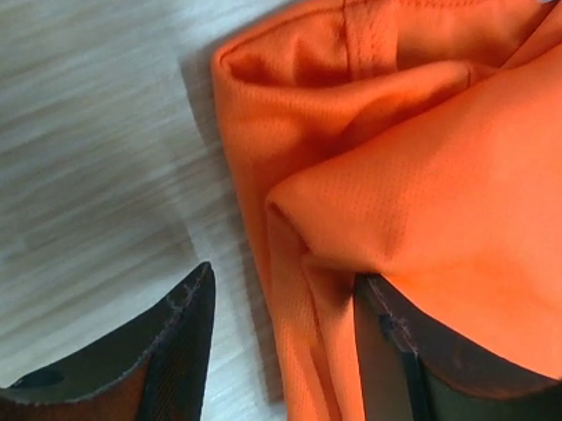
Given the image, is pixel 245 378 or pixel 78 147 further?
pixel 245 378

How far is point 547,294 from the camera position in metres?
0.19

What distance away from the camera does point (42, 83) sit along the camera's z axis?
4.68 inches

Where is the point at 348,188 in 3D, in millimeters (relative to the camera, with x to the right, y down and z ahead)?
(17, -6, 136)

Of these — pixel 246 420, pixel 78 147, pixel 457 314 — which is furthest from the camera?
pixel 246 420

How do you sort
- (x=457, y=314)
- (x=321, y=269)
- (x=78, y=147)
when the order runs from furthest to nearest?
1. (x=457, y=314)
2. (x=321, y=269)
3. (x=78, y=147)

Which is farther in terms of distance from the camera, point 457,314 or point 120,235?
point 457,314

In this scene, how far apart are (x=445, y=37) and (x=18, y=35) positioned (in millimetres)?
117

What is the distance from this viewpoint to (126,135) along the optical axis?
13.3 cm

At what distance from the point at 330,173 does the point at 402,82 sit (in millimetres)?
33

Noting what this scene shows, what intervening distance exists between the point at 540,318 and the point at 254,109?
0.13 metres

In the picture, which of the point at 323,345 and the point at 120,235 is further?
the point at 323,345

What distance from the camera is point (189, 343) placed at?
105mm

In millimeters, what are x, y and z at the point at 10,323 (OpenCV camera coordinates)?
(-68, 28, 138)

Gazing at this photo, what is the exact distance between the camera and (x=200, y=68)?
0.443 ft

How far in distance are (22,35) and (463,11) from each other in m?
0.12

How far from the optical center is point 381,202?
0.14 m

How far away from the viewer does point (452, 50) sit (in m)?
0.17

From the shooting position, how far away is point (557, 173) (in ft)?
0.55

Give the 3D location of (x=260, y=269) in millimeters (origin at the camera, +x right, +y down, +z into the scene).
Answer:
(-6, 18, 162)

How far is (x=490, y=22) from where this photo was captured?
170 millimetres

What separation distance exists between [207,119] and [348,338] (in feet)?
0.24

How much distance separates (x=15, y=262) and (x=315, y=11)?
0.318ft
